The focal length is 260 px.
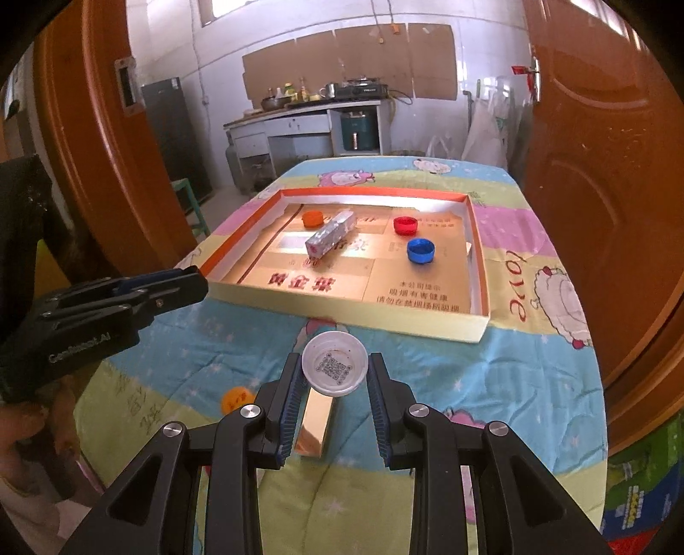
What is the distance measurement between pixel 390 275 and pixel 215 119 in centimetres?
288.9

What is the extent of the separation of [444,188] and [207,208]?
247.0cm

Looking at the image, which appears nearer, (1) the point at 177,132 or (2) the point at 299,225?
(2) the point at 299,225

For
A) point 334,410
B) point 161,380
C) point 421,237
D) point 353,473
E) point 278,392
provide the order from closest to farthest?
point 278,392, point 353,473, point 334,410, point 161,380, point 421,237

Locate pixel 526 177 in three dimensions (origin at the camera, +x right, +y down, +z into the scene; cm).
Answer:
(76.4, -46.2, 78.5)

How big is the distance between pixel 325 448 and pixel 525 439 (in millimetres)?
144

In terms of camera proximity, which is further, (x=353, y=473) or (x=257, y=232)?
(x=257, y=232)

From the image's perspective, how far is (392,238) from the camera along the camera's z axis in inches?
12.08

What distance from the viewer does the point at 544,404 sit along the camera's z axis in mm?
144

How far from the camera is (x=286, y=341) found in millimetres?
228

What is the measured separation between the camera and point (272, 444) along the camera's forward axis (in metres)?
0.064

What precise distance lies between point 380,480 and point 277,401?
0.362 ft

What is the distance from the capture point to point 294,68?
1.593 m

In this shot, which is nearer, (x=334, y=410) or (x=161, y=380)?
(x=334, y=410)

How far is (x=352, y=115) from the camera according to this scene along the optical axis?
4.858ft

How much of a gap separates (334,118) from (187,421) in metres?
1.798

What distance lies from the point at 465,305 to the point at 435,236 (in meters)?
0.110

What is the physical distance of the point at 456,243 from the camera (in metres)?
0.282

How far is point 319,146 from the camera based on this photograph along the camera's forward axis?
1.852m

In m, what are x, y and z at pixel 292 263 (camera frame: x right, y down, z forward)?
(-0.053, -0.034, 0.307)

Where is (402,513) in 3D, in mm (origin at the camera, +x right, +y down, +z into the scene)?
(40, 136, 116)

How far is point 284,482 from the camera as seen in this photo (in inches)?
5.55

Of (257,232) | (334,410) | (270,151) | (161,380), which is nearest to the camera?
(334,410)
